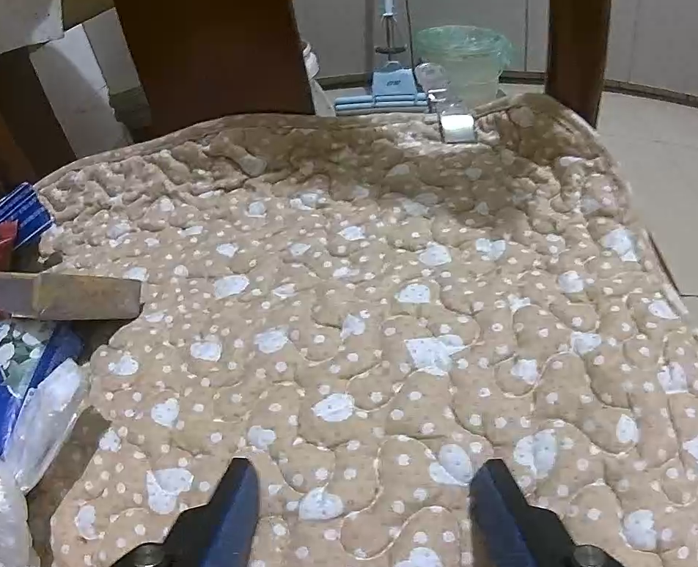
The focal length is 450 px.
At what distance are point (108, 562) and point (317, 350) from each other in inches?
3.93

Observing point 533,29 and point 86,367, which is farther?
point 533,29

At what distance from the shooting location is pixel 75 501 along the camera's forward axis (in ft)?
0.395

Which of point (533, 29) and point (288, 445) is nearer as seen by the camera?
point (288, 445)

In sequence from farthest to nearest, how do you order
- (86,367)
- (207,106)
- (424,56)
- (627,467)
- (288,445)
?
(424,56), (207,106), (86,367), (288,445), (627,467)

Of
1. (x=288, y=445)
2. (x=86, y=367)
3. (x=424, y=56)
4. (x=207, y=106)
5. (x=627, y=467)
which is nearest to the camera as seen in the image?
(x=627, y=467)

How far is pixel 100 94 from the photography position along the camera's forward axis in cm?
134.6

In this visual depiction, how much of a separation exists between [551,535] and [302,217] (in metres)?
0.175

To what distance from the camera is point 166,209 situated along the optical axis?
0.787 feet

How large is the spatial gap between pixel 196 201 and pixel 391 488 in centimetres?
18.9

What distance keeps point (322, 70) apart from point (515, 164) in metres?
1.281

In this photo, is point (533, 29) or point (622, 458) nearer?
point (622, 458)

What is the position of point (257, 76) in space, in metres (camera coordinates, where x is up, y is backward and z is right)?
(0.109, -0.214, -0.047)

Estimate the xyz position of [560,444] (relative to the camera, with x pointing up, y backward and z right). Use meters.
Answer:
(-0.044, -0.111, 0.060)

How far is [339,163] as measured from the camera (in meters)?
0.234

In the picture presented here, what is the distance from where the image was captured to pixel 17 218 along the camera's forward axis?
0.204 metres

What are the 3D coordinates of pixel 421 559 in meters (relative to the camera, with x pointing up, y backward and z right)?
(-0.069, -0.097, 0.018)

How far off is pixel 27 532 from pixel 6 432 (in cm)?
3.7

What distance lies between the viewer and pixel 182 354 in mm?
160

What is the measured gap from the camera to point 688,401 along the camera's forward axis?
0.107 meters

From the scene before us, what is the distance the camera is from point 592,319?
138mm

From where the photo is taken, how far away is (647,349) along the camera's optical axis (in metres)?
0.123

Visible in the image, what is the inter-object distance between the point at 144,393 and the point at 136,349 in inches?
0.96
